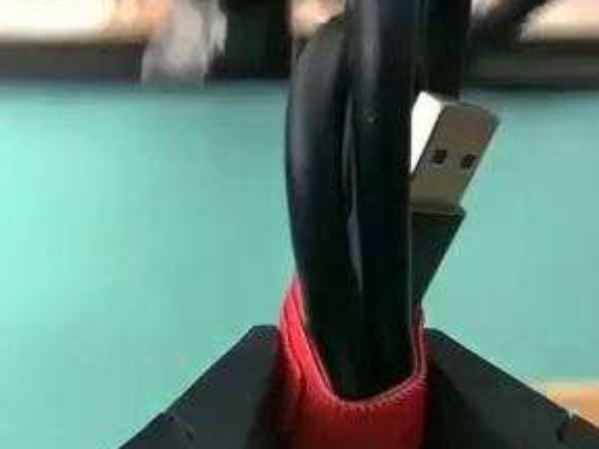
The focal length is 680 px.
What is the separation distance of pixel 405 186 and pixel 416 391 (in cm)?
2.7

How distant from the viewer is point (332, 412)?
85 mm

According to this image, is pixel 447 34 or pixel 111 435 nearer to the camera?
pixel 447 34

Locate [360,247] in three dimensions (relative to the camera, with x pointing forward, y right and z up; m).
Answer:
(0.084, 0.007, -0.003)

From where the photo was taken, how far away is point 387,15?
7.7 centimetres

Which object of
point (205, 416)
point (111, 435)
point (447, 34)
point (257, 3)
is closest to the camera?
point (205, 416)

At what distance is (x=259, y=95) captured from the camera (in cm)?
55.4

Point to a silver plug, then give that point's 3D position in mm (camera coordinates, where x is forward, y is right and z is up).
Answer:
(447, 138), at (97, 21, 12)

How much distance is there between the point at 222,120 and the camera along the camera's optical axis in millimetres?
535

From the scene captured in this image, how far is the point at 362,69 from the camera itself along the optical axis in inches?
3.10

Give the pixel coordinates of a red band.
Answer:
(357, 412)

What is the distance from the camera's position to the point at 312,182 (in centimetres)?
8.3

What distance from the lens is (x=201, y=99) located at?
0.557 metres

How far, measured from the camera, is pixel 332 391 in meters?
0.087

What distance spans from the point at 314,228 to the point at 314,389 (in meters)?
0.021

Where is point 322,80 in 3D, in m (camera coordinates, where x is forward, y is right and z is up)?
(0.082, 0.003, 0.017)

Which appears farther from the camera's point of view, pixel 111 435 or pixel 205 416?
pixel 111 435
